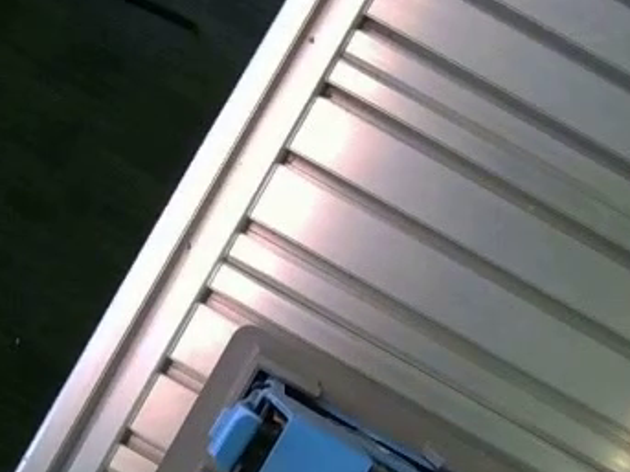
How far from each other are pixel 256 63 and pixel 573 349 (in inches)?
8.37

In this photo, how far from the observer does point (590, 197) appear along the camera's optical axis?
368mm

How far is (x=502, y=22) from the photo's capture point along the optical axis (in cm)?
37.7

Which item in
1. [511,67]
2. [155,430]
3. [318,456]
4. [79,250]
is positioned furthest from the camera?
[79,250]

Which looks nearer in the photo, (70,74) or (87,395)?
(87,395)

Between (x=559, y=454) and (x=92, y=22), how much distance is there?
1.064 m

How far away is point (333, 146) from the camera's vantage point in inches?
14.46

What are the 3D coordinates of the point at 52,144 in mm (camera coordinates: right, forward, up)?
(-420, 1162, 146)

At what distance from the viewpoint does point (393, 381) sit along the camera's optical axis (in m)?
0.354

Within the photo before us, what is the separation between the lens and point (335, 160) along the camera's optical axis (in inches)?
14.43

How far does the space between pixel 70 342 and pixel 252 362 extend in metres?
0.864

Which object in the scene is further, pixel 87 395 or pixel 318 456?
pixel 87 395

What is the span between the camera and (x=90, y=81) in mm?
1177

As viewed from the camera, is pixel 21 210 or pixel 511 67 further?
pixel 21 210

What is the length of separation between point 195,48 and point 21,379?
592 mm

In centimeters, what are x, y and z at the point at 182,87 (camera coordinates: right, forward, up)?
(-21.2, 117.6, 23.6)

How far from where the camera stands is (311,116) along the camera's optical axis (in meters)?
0.369

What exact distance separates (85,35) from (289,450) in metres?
1.123

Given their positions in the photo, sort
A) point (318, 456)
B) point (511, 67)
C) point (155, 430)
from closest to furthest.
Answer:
point (318, 456), point (155, 430), point (511, 67)

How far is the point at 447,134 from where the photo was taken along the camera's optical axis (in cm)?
37.0

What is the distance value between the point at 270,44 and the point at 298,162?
60 mm

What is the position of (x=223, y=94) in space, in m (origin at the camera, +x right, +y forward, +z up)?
(-0.147, 1.172, 0.224)

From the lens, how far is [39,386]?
3.635 feet
